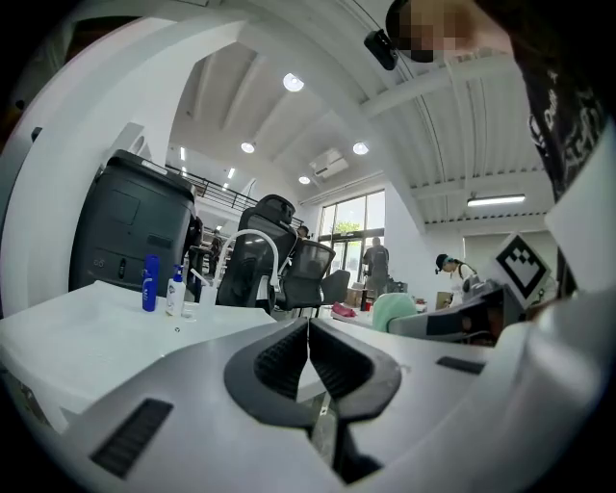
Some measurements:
[request] Tell which is farther away: pixel <287, 179> or pixel <345, 272>.
[reply] Of pixel <287, 179> and pixel <345, 272>, the one farther from the camera is pixel <287, 179>.
[request] Between pixel <364, 297> and pixel <263, 175>, which is at greater depth?
[reply] Given pixel <364, 297> and pixel <263, 175>, the farther one from the lens is pixel <263, 175>.
[request] what is distance of pixel <351, 114> to the camera
Answer in centimetres. Round it.
[reply] The z-distance from the camera to pixel <351, 114> is 118 cm.
[request] What depth does the camera see pixel <435, 283> at (centimetres)? Round it.
[reply] The distance from the camera to pixel <435, 283> is 320 cm.
[request] How far is pixel <413, 155> from where the picture was taken (centimetres)? Round it.
[reply] The estimated depth of pixel <413, 155> from the camera is 171 cm.
